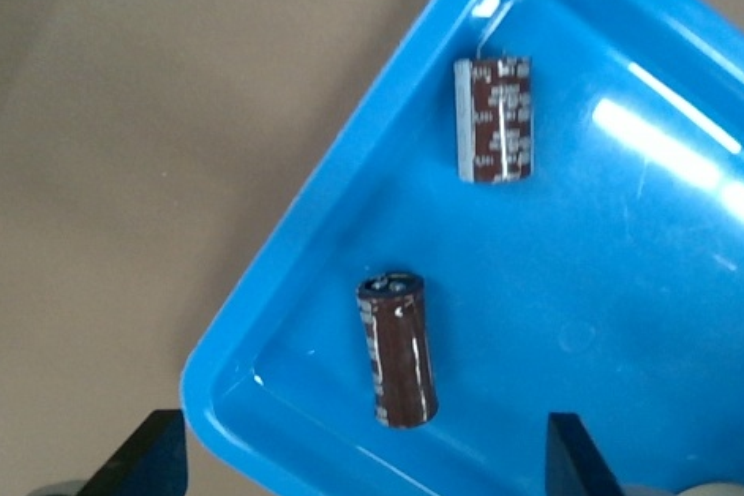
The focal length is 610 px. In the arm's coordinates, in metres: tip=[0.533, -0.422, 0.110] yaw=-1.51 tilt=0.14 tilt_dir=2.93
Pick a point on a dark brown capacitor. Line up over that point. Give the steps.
Dark brown capacitor: at (390, 300)
Going straight down, the gripper lands at: (387, 319)
Error right in the picture ≈ 0.001 m
Error up in the picture ≈ 0.008 m
Picture right, in the arm's axes = (cos(yaw), sin(yaw)) = (cos(-1.51), sin(-1.51)) = (0.061, -0.998)
Picture up, in the arm's axes = (-sin(yaw), cos(yaw)) = (0.998, 0.061)
Move = error right × picture right + error up × picture up = 0.001 × (0.061, -0.998) + 0.008 × (0.998, 0.061) = (0.008, -0.001) m
Target = tip + move = (0.533, -0.422) + (0.008, -0.001) = (0.541, -0.423) m
Length of the move = √(0.008² + (-0.001)²) = 0.008 m
Lined up before the move (within 0.02 m)? 0.008 < 0.02, so yes
